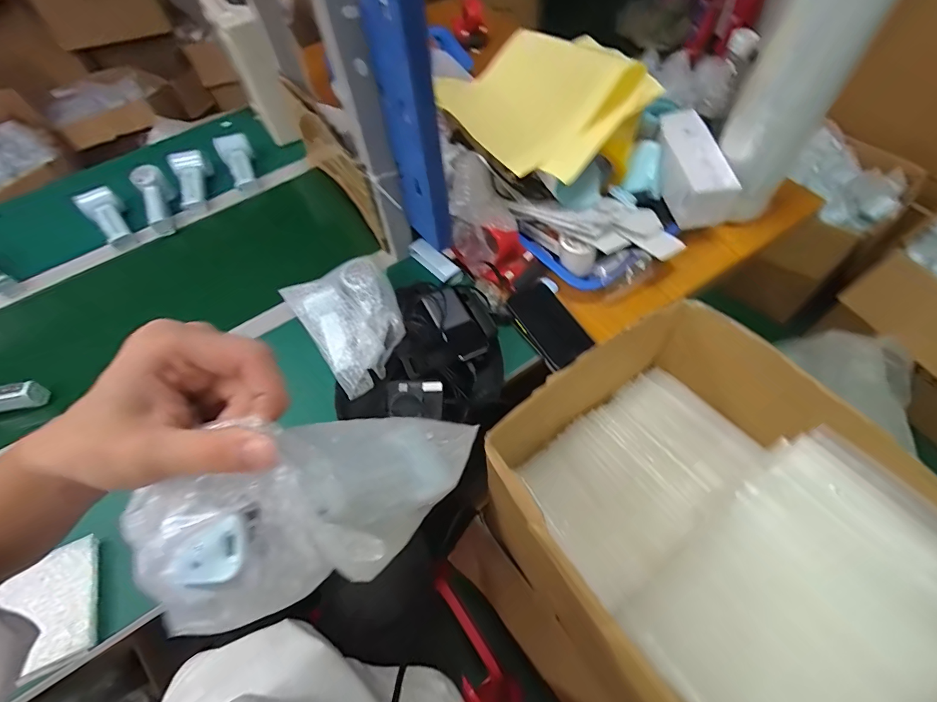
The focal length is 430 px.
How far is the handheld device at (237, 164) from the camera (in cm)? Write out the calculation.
Opposite edges: (226, 135), (251, 184)
True span ~ 11.5 cm
Span in the image = sqrt((251 - 226)**2 + (184 - 135)**2) = 55 px
Depth = focal length * true span / span in the image = 430 * 11.5 / 55 = 89.9 cm
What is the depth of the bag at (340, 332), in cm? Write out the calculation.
Opposite edges: (289, 286), (360, 395)
True span ~ 19.6 cm
Span in the image = sqrt((360 - 289)**2 + (395 - 286)**2) = 130 px
Depth = focal length * true span / span in the image = 430 * 19.6 / 130 = 64.8 cm
